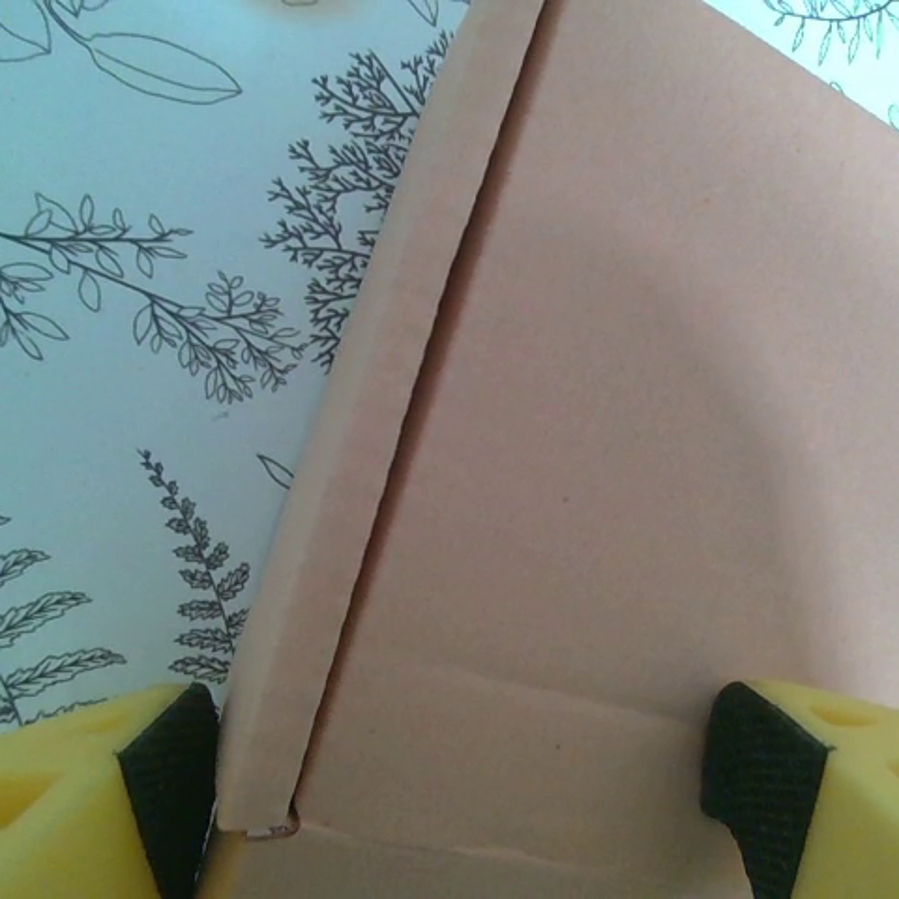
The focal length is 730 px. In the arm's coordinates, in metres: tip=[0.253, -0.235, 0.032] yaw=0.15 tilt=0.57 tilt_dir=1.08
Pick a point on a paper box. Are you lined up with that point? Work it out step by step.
Paper box: at (680, 422)
Where the gripper would land: (466, 717)
Error right in the picture ≈ 0.022 m
Error up in the picture ≈ 0.038 m
Picture right, in the arm's axes = (cos(yaw), sin(yaw)) = (cos(0.15), sin(0.15)) = (0.989, 0.149)
Picture up, in the arm's axes = (-sin(yaw), cos(yaw)) = (-0.149, 0.989)
Move = error right * picture right + error up * picture up = 0.022 * (0.989, 0.149) + 0.038 * (-0.149, 0.989) = (0.016, 0.041) m
Target = tip + move = (0.253, -0.235) + (0.016, 0.041) = (0.269, -0.194) m
Distance to move = sqrt(0.016^2 + 0.041^2) = 0.044 m
Lined up (within 0.02 m)? 0.044 >= 0.02, so no
